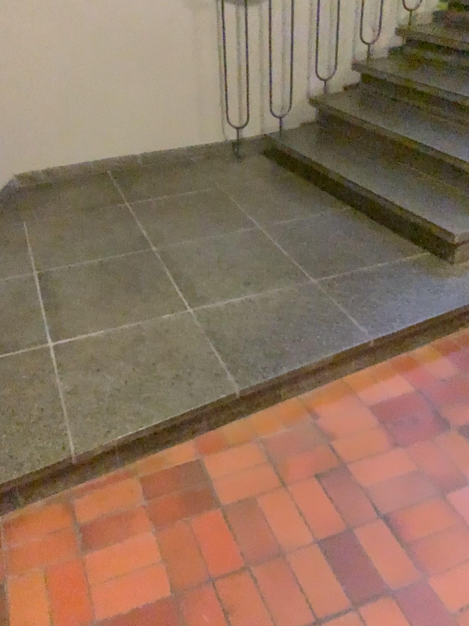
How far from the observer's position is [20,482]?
1668 millimetres

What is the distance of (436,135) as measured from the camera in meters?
2.95

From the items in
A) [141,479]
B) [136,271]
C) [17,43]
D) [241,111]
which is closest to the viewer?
[141,479]

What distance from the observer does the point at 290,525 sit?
164 cm

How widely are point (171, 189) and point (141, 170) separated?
37 cm

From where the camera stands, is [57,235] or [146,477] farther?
[57,235]

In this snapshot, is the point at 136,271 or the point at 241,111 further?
the point at 241,111

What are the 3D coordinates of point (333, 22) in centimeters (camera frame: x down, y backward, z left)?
(-185, -370, -63)

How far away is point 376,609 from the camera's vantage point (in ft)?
4.71

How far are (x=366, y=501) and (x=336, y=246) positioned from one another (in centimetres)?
132

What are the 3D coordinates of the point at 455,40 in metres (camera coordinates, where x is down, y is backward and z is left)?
(-1.62, -3.48, -1.32)

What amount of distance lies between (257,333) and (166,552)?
86 cm

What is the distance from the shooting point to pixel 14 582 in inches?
59.9

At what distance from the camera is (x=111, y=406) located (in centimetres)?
185

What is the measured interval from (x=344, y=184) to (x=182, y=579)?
2.09 meters

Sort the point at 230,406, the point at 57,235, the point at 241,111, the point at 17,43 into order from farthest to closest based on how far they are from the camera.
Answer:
the point at 241,111
the point at 17,43
the point at 57,235
the point at 230,406

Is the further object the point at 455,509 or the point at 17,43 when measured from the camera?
the point at 17,43

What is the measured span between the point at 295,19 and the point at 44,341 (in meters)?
2.64

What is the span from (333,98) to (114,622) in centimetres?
310

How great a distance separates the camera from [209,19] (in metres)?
3.41

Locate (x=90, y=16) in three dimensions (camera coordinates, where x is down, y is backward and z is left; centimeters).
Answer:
(-163, -318, 79)

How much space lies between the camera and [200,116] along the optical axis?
12.2 feet

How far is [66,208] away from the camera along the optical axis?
3.19m
